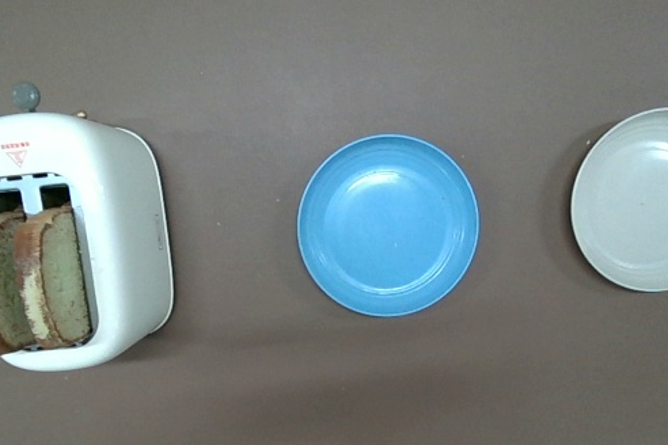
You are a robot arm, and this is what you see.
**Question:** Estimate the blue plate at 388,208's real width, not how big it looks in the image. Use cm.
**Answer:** 19.8 centimeters.

